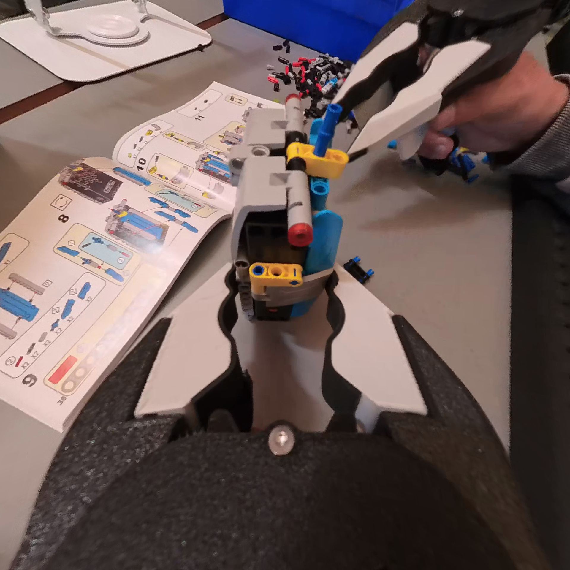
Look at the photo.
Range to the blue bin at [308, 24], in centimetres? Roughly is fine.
Roughly 37 centimetres.
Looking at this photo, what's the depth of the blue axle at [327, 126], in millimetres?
Roughly 81 millimetres.
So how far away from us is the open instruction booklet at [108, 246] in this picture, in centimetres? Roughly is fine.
Roughly 17 centimetres.
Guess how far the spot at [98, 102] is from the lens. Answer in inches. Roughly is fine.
Roughly 10 inches.
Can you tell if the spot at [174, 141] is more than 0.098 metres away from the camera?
Yes.
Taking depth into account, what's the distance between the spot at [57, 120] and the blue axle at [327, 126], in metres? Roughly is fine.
Roughly 0.31 metres.
